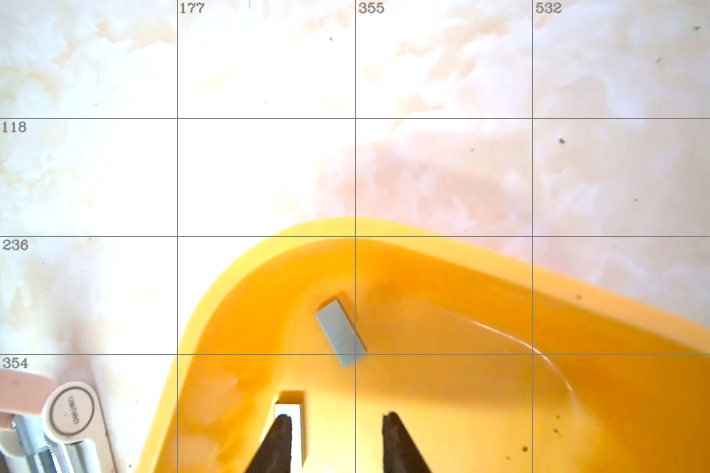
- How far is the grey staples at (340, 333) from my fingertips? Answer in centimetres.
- 4.7 cm.
